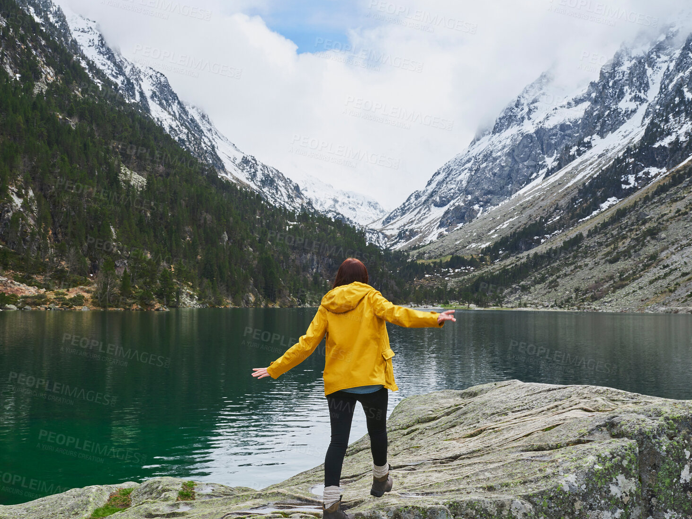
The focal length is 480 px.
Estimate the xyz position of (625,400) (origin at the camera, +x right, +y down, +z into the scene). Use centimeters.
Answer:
(578, 294, 1036)

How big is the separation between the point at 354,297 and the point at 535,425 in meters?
5.46

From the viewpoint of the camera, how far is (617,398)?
416 inches

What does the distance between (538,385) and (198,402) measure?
994 inches

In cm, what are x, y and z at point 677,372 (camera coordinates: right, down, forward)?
(3128, 1074, 4755)

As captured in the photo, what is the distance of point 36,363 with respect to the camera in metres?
40.8

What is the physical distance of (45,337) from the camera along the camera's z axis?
55672mm

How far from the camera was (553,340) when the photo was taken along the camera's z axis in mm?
76859

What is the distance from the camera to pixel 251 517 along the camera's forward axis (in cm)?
758

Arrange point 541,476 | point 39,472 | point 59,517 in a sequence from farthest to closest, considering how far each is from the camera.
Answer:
point 39,472
point 59,517
point 541,476

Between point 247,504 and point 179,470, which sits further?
point 179,470

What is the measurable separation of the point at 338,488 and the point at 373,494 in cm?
129

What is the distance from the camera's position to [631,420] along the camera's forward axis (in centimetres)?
800

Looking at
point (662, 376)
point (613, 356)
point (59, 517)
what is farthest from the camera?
point (613, 356)

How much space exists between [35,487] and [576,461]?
66.4 ft

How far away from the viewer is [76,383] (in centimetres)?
3548

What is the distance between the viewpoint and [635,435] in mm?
7632

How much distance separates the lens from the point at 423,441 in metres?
13.9

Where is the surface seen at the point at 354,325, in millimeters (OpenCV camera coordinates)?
(121, 1016, 7456)

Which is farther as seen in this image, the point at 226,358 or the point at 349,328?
the point at 226,358

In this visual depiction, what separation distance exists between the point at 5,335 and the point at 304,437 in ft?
156

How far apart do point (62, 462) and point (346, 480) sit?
17.1 metres

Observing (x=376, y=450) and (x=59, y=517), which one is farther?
(x=59, y=517)
